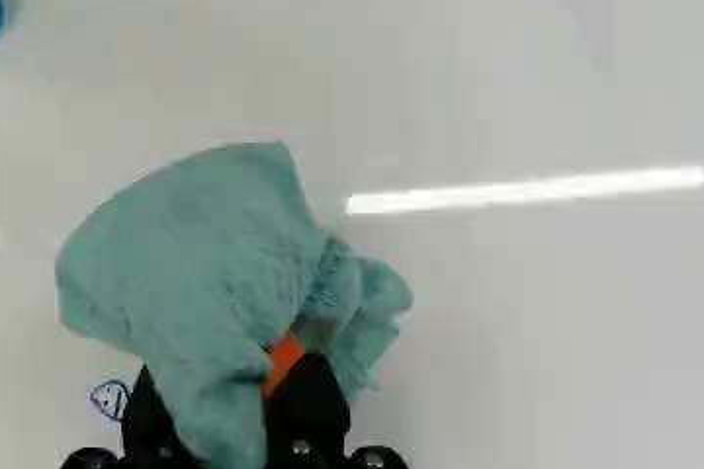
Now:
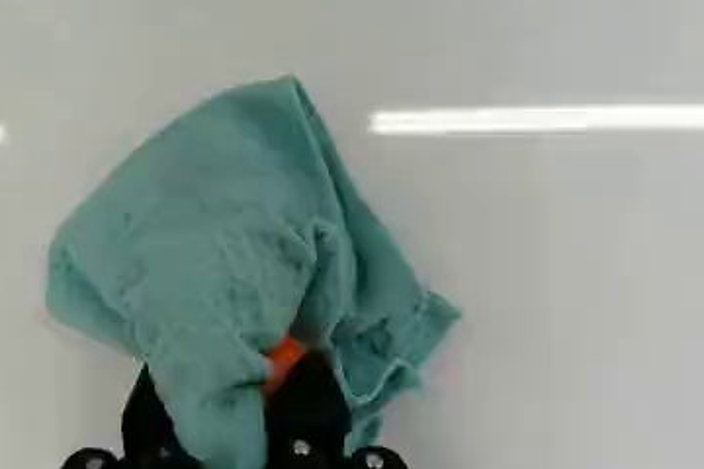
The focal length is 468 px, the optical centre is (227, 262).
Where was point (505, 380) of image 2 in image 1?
[380, 403]
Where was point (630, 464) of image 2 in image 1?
[487, 465]
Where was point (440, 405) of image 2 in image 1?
hidden
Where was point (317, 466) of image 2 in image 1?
on the gripper
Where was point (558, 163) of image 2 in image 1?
[405, 237]
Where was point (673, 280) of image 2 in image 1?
[502, 317]
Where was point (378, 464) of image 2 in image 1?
on the gripper
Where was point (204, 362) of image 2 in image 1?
moved
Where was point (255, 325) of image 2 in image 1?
moved
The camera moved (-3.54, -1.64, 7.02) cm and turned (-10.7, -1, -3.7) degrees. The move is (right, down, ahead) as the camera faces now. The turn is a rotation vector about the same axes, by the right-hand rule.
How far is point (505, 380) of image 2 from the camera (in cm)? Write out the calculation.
Match in image 1: (380, 403)
Lens distortion: small
Without the rotation = (380, 403) rotated by (10.7, 1, 3.7) degrees = (377, 322)
Parallax in x = 377 - 505 = -128 px
Pixels from centre = 377 - 227 = 150 px
Depth = (focal length × move right - pixels from centre × move ahead) / parallax = (468 × (-3.54) - 150 × 7.02) / (-128) = (-1656.72 - 1053) / (-128) = -2709.72 / (-128) = 21.2 cm
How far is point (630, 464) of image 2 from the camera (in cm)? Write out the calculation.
Match in image 1: (487, 465)
Lens distortion: too large to triangulate
Depth ≈ 20.3 cm
